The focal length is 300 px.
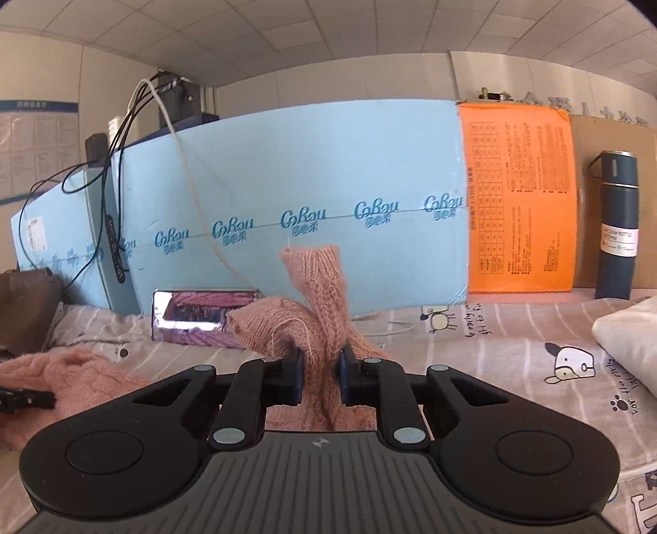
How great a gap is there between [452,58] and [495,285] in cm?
401.5

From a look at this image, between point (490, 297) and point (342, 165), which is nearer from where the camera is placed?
point (342, 165)

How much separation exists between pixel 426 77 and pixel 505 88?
3.538 ft

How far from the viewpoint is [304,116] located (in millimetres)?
319

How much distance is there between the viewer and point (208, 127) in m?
0.321

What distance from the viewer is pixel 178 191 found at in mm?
343

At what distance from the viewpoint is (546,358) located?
0.209 m

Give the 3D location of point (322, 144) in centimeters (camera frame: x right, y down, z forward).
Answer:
(0.5, -14.7, 32.8)

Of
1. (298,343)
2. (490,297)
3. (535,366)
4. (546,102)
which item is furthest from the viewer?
(546,102)

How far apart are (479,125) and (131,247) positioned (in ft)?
1.676

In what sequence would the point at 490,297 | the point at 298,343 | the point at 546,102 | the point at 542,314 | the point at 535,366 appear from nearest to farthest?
the point at 298,343, the point at 535,366, the point at 542,314, the point at 490,297, the point at 546,102

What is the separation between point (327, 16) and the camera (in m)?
2.175

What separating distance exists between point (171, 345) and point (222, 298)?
9.1cm

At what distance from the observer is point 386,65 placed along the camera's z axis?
3.221 metres

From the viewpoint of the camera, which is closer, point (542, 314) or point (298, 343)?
point (298, 343)

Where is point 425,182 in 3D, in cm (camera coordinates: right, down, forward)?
(12.7, -10.8, 33.9)

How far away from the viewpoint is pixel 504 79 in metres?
2.834

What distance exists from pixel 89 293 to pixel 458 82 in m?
4.162

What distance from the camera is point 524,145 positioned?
33.3 cm

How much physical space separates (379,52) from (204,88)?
2462 mm

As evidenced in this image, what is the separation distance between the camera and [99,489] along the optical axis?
0.033 metres

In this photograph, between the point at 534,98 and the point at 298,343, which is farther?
the point at 534,98

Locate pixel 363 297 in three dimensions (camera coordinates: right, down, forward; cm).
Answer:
(5.5, 2.9, 37.7)
